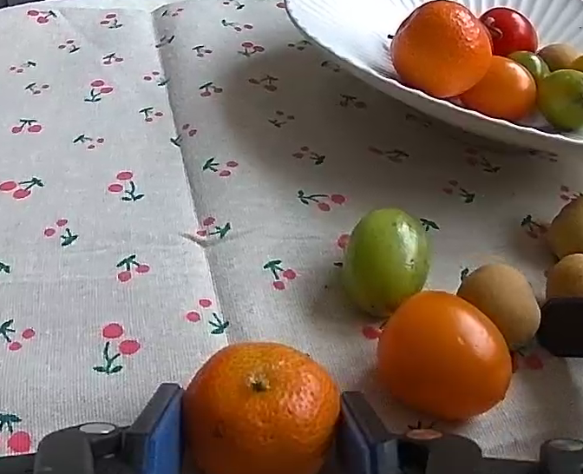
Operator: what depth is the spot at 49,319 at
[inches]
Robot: 7.3
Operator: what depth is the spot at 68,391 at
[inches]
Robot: 6.6
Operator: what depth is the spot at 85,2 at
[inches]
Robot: 14.5
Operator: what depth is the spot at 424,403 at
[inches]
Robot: 6.4
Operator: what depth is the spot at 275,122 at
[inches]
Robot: 11.0
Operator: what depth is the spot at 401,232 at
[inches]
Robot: 7.7
